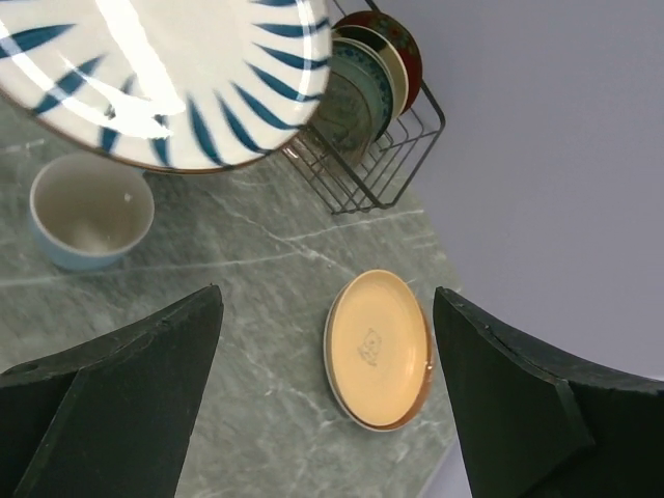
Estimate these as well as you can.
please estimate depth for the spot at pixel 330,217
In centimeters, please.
approximately 59.0 centimeters

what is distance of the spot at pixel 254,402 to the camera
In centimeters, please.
approximately 45.5 centimeters

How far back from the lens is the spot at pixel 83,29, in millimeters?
approximately 200 millimeters

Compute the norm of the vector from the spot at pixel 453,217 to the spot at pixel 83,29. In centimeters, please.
approximately 61.0 centimeters

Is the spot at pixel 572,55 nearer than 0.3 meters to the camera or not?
nope

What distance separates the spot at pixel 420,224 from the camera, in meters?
approximately 0.721 meters

